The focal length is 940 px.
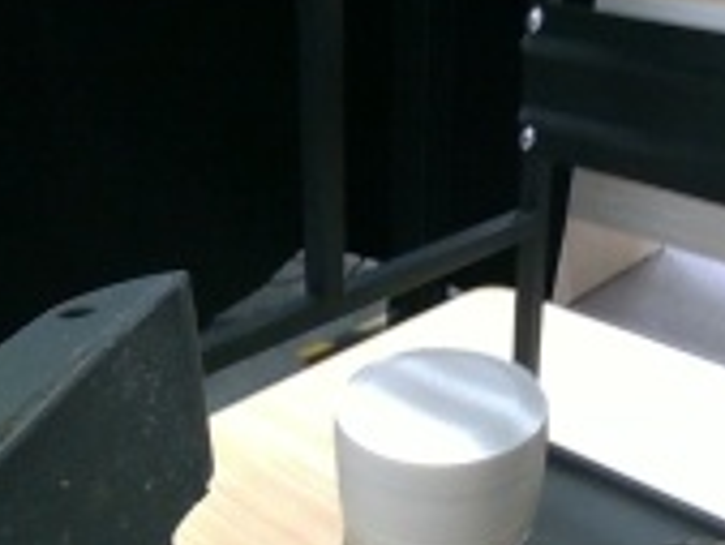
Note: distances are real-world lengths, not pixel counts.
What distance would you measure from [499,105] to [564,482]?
117.7cm

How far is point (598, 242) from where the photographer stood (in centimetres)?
201.2

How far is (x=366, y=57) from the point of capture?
149.3cm

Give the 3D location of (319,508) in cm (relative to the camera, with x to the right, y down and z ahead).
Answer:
(-1.9, 11.8, 48.6)

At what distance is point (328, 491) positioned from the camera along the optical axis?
0.50 meters

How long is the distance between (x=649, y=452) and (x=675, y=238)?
1.49 metres

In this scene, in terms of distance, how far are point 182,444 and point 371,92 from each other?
144.5 cm

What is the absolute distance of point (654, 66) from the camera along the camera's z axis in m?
0.34

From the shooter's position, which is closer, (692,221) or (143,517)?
(143,517)

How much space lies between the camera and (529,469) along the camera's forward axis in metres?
0.26

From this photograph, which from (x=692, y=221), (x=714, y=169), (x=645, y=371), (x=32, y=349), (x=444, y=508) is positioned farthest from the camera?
(x=692, y=221)

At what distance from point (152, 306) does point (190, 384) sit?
1.1 cm

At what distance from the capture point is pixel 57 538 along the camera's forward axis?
7.6 cm

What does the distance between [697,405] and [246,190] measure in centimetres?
108.9

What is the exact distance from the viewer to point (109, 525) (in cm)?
8.3

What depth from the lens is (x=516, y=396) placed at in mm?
265

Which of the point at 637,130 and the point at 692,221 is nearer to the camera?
the point at 637,130

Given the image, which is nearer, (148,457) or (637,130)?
(148,457)

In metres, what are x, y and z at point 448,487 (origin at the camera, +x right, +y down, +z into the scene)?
(0.023, 0.055, 0.243)

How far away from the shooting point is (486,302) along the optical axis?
2.439 ft

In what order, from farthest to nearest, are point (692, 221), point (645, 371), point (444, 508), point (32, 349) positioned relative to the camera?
point (692, 221) > point (645, 371) > point (444, 508) > point (32, 349)

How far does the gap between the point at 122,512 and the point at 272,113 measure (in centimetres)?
151.1

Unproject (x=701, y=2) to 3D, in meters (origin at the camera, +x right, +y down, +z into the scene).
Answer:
(0.646, -0.521, 1.697)
